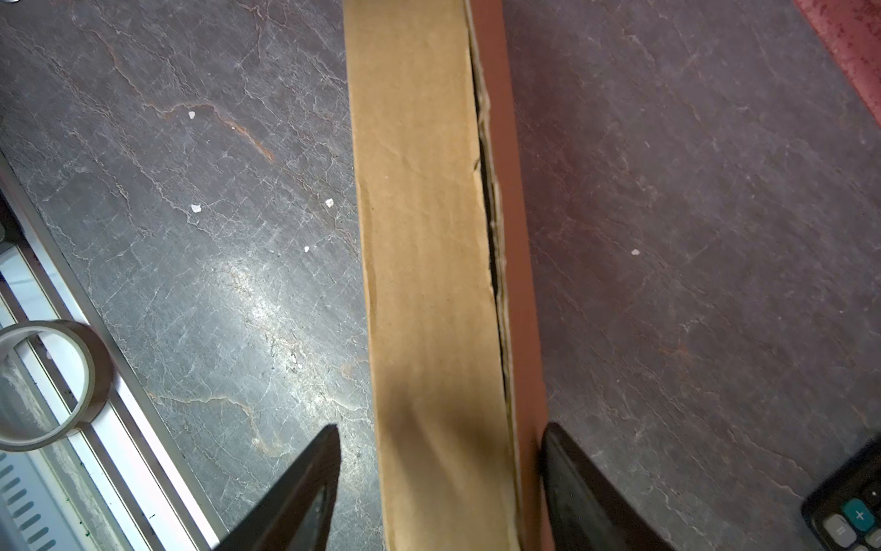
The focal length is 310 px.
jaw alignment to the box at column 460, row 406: right: 0.9 centimetres, up: 0.7 centimetres
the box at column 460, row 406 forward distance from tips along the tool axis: 0.7 centimetres
